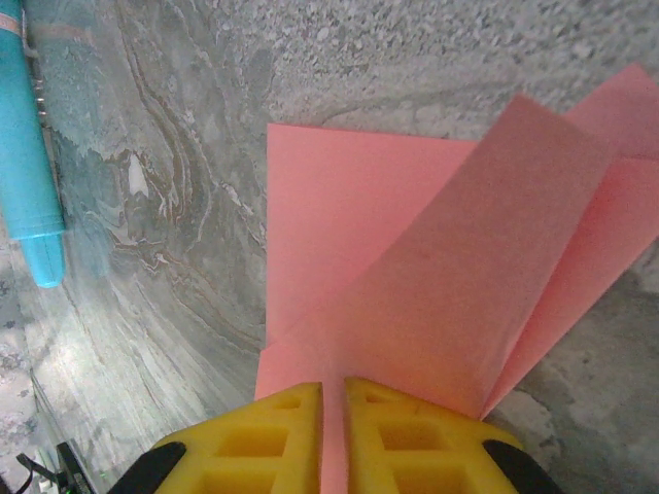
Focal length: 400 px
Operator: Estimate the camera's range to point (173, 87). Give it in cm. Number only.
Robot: 13
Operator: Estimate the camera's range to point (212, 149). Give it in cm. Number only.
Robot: 12
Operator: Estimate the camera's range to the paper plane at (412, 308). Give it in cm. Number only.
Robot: 8
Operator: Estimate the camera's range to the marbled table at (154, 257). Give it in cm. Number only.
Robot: 17
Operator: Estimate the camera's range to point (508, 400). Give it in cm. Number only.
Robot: 7
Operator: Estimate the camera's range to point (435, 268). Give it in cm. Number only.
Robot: 7
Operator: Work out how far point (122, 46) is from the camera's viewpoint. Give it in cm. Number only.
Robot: 16
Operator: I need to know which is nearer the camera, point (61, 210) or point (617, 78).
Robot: point (617, 78)
